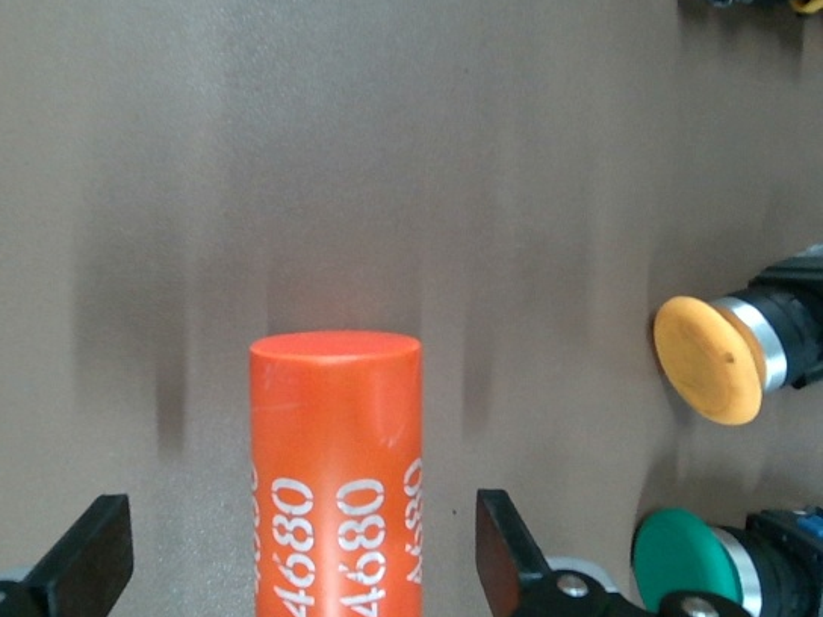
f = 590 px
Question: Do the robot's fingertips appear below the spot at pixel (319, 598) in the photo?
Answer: no

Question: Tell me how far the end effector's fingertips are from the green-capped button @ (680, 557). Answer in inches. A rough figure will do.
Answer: around 4 in

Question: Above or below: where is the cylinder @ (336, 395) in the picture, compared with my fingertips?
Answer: above

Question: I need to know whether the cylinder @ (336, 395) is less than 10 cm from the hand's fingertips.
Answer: yes

